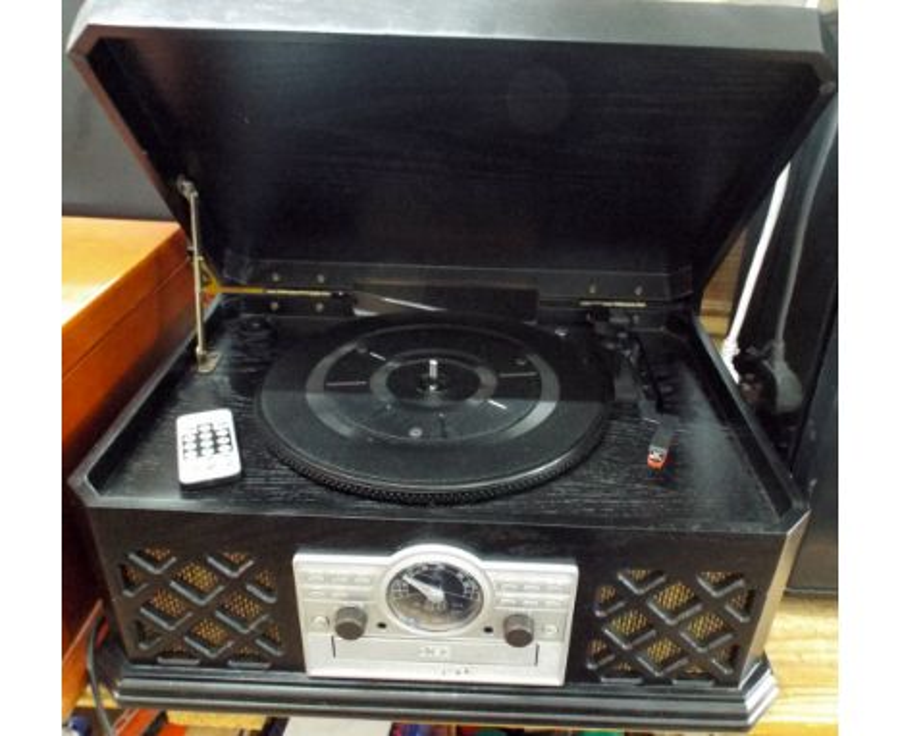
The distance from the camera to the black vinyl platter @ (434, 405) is 0.710 m.
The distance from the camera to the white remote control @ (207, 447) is 0.673 m.
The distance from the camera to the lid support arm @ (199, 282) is 0.762 m.
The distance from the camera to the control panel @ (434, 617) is 0.645 m.
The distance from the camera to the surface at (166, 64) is 0.652 m.
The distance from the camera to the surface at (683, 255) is 0.823 m.
